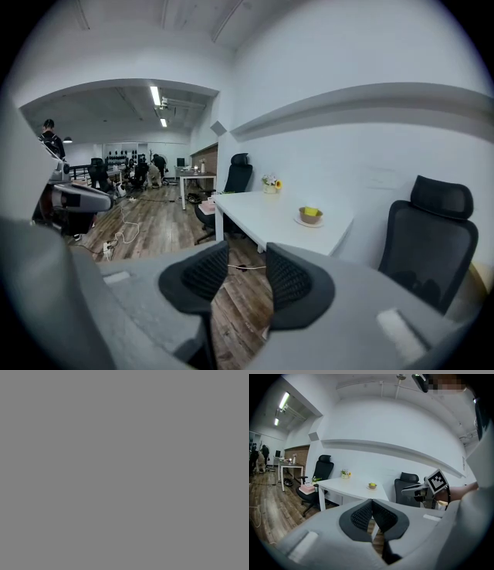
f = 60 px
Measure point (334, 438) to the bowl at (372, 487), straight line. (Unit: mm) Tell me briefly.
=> Just about 1173 millimetres.
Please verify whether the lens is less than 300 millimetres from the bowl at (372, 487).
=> No
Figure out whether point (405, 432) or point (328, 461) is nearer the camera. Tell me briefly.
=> point (405, 432)
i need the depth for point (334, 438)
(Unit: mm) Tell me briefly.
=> Point (334, 438) sits about 953 millimetres away.
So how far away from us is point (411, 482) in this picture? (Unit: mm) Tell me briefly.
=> Somewhere near 873 millimetres.
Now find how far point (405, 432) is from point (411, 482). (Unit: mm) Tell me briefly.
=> My estimate is 911 millimetres.
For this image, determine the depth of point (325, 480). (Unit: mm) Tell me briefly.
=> Approximately 645 millimetres.
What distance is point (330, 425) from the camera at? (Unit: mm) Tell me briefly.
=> It's about 961 millimetres away.
